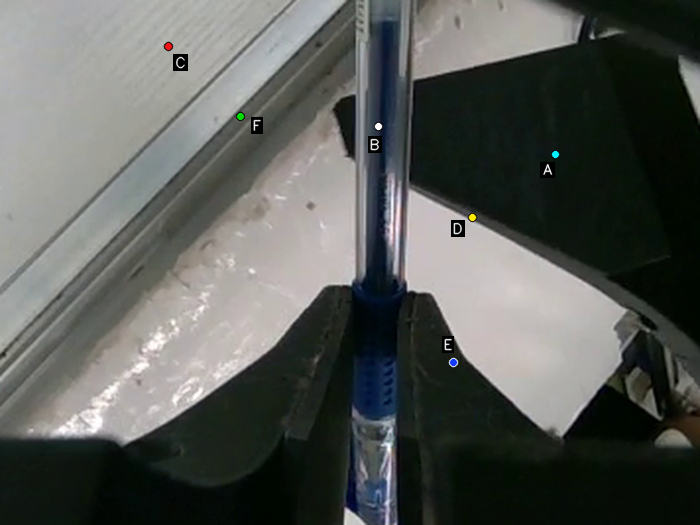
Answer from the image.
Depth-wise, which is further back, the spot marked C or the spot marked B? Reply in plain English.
Between the spot marked C and the spot marked B, the greater distance from the camera belongs to the spot marked C.
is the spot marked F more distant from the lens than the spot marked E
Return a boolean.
True
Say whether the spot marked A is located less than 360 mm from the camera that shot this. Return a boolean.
True
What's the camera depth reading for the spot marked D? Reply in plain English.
The spot marked D is at a depth of 161 mm.
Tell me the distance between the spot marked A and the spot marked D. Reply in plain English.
A string stretched from the spot marked A to the spot marked D would measure 22 mm.
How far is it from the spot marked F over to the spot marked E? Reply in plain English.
The spot marked F and the spot marked E are 220 mm apart.
